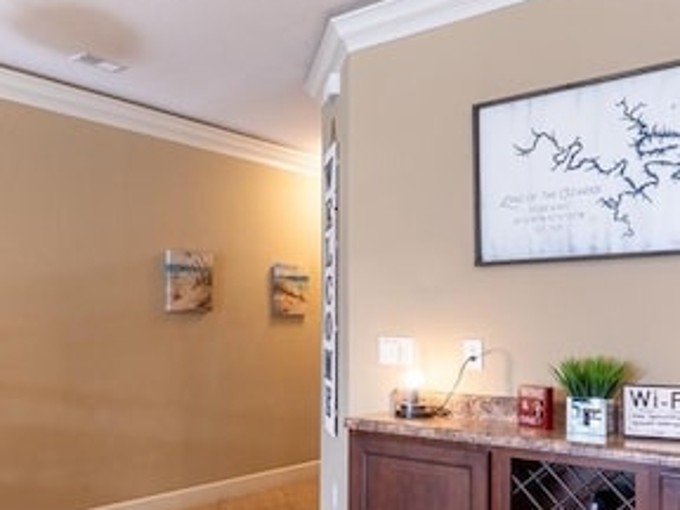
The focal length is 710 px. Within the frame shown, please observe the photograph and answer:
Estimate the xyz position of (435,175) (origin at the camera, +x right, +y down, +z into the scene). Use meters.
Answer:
(0.36, -0.30, 2.96)

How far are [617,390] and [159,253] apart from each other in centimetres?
282

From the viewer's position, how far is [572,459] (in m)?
2.23

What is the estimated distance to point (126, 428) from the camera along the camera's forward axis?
4063 mm

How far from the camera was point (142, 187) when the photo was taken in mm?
4291

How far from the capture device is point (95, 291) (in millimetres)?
3974

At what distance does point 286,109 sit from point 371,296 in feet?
5.73

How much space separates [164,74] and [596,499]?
2.80m

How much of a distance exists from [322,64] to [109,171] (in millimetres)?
1440

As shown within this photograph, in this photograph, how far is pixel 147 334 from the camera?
4247 millimetres

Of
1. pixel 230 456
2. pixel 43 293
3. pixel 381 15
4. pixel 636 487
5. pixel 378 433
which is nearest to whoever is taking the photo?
pixel 636 487

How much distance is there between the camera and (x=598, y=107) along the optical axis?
2.63 m

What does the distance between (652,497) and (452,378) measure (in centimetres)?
87

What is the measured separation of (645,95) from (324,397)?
2.04m

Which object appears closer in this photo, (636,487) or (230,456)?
(636,487)

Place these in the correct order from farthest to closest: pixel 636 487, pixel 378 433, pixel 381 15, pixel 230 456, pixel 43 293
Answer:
pixel 230 456, pixel 43 293, pixel 381 15, pixel 378 433, pixel 636 487

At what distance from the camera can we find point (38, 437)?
141 inches

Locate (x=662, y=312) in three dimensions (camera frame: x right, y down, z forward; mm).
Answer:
(1020, 200, 2492)

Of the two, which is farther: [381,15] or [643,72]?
[381,15]

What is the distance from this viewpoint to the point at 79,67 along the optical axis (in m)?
3.57

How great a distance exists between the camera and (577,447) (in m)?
2.23

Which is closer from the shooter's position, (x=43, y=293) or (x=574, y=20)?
(x=574, y=20)

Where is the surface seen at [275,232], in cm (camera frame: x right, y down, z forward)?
(-50, -15, 521)
